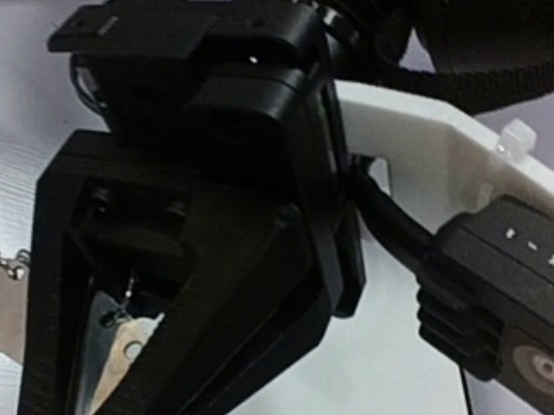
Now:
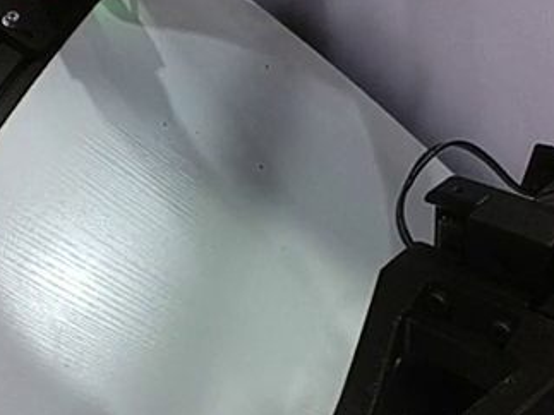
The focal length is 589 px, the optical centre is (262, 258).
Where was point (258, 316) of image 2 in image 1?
hidden
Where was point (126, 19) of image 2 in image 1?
out of view
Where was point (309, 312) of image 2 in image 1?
hidden
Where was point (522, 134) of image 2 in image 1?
hidden
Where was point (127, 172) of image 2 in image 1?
out of view
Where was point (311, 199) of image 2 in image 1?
hidden
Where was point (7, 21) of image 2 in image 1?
out of view
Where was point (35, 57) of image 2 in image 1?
out of view
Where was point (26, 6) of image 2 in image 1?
out of view
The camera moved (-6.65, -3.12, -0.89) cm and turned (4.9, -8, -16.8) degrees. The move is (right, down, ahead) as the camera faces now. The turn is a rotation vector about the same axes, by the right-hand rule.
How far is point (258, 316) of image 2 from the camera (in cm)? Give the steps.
In image 1: hidden, so can't triangulate
Depth by eye ~ 46.6 cm
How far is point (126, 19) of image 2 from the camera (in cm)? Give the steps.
In image 1: out of view, so can't triangulate
Depth by eye ~ 48.4 cm
